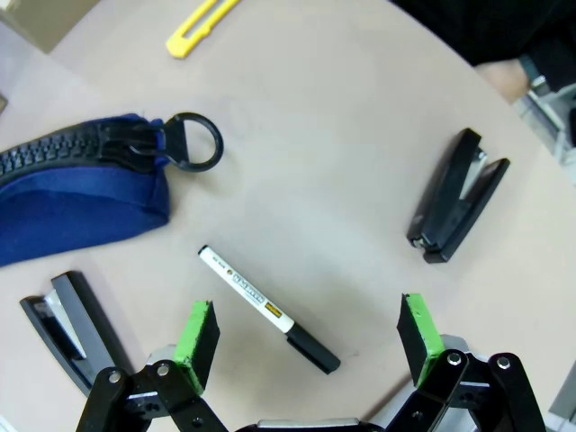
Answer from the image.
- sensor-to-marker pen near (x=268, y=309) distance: 23.4 cm
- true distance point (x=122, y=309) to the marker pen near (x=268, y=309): 11.5 cm
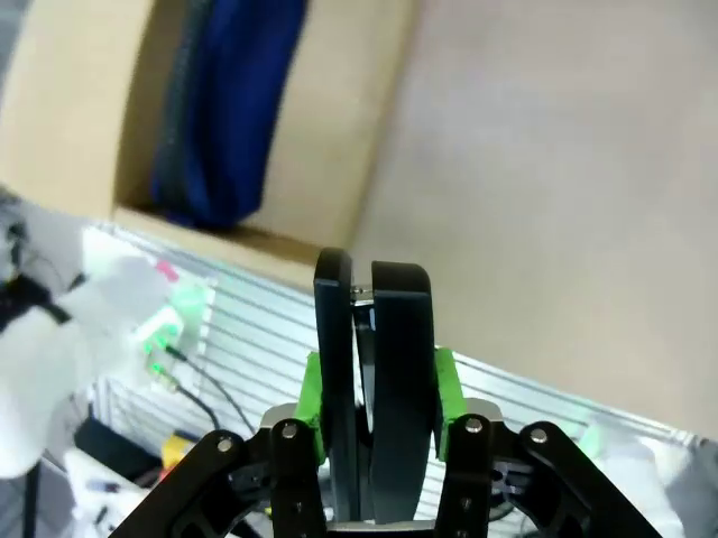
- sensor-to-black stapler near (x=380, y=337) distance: 12.3 cm
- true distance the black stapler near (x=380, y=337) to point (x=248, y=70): 24.8 cm
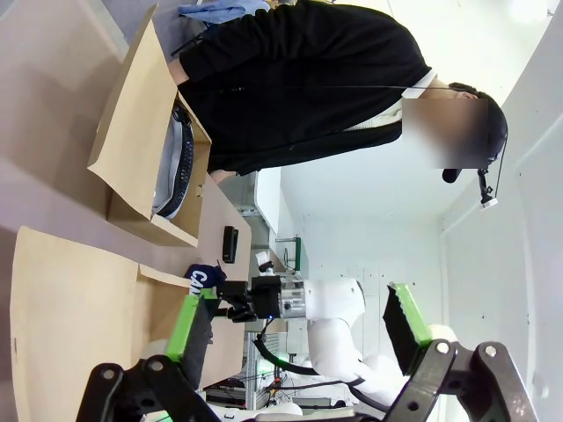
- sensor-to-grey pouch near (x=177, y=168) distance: 54.6 cm
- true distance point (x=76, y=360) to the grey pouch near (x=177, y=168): 36.8 cm
